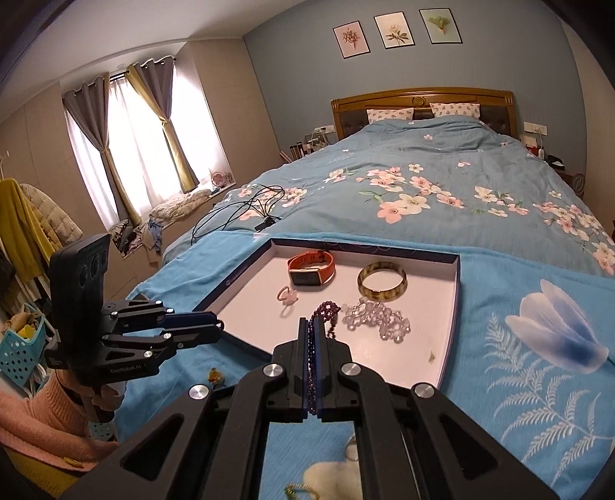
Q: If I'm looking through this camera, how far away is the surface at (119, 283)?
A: about 5.2 feet
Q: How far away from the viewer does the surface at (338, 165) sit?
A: about 3.3 feet
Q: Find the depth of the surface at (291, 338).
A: about 0.8 feet
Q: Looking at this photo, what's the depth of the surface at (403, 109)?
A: about 5.2 feet
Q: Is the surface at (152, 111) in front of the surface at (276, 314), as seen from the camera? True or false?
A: false
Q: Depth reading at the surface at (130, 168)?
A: about 5.7 feet
